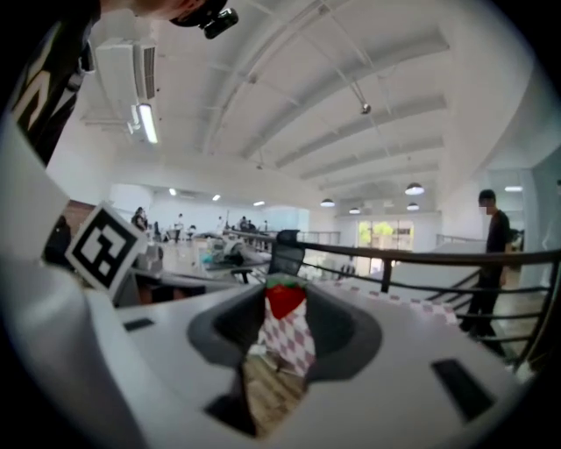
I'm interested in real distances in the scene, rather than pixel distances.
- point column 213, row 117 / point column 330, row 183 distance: 5.4m
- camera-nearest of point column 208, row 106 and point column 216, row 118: point column 208, row 106
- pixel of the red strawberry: column 285, row 300
